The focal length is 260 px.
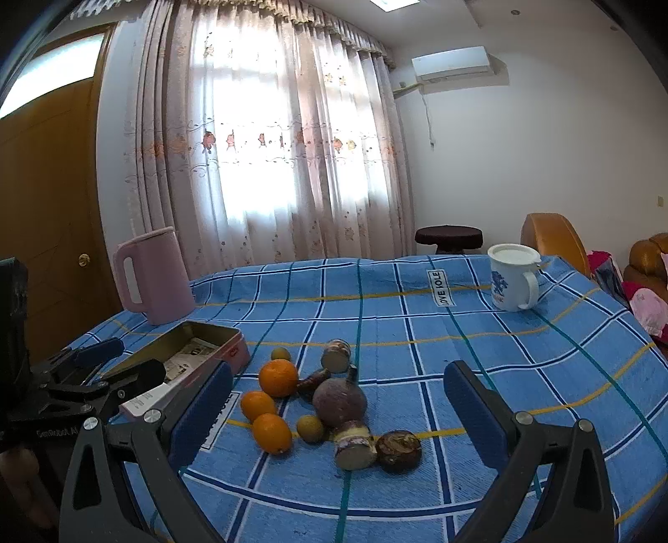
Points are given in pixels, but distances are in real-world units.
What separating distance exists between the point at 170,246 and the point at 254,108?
115.2cm

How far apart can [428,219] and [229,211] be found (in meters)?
2.016

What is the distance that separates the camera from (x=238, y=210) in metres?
1.252

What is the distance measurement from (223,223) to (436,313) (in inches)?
44.13

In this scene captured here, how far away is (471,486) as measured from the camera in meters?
0.131

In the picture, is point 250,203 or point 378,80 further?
point 378,80

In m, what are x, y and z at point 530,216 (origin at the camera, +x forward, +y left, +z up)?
(1.141, -1.137, 0.418)

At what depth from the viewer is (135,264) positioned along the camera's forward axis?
1.495ft

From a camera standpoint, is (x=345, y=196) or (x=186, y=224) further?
(x=345, y=196)

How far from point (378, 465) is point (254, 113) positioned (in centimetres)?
160.2

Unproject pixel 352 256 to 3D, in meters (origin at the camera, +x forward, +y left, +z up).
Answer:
(1.938, -0.125, 0.238)

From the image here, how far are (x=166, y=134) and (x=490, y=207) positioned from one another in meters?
2.563

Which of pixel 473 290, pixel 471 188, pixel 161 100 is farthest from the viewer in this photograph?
pixel 471 188

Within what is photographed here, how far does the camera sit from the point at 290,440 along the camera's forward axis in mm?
195

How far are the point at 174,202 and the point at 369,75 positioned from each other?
2089 millimetres

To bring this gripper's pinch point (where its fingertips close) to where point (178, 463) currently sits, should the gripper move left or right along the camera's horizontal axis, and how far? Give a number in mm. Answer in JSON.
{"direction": "left", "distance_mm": 50}

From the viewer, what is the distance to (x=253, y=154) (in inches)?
48.98

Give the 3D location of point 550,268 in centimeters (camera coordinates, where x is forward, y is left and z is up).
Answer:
(37.8, -42.6, 3.8)

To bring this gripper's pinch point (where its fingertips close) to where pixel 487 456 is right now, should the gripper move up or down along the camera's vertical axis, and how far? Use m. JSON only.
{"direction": "down", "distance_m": 0.020}

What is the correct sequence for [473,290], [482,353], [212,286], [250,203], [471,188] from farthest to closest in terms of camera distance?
[471,188] > [250,203] > [212,286] > [473,290] > [482,353]

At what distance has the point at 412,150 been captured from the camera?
233.3 cm

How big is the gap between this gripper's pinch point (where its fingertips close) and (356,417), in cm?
11.6

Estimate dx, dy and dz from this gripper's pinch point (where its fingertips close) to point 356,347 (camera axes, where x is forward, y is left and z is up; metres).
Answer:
(0.223, -0.027, -0.047)

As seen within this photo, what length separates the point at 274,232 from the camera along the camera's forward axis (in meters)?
1.426

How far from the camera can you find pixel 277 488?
0.519 feet

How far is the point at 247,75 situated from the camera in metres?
1.068

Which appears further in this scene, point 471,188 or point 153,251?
point 471,188
